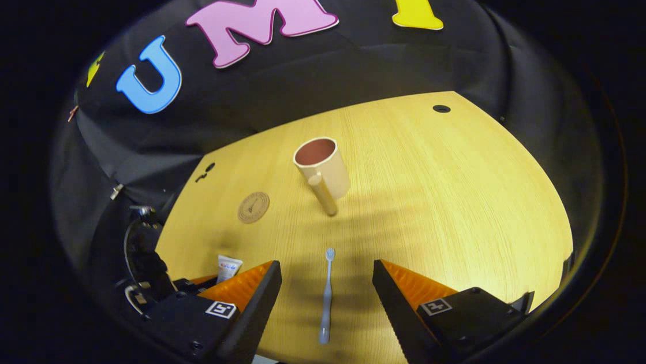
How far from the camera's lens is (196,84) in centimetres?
38.2

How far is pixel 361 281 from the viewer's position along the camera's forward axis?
21.4 cm

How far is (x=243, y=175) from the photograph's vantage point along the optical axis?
49.8 cm

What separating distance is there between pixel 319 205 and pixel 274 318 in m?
0.238

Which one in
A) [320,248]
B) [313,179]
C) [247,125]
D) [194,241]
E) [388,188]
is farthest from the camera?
[247,125]

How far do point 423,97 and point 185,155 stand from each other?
0.982m

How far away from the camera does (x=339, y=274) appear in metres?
0.231

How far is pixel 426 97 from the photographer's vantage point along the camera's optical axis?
47.1 centimetres

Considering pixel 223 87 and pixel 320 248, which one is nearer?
pixel 320 248

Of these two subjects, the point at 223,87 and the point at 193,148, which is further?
the point at 193,148

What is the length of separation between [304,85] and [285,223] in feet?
1.403

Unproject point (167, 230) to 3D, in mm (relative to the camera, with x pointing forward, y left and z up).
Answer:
(454, 542, -191)

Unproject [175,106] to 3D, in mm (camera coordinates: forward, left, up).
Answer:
(425, 497, 293)

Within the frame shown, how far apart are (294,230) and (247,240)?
0.104 metres

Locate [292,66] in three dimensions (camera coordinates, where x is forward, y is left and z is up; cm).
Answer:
(40.3, 8.0, 35.3)

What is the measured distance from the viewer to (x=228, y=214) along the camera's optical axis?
0.404 meters

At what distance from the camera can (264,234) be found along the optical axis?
0.326m

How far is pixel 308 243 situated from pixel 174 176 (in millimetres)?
814

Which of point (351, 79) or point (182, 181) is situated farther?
point (182, 181)

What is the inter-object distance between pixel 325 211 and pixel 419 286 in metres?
0.208

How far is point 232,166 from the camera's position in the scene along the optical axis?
56.7 cm

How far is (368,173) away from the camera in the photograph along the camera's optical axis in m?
0.346

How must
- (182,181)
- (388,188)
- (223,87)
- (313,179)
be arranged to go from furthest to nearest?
(182,181)
(223,87)
(388,188)
(313,179)
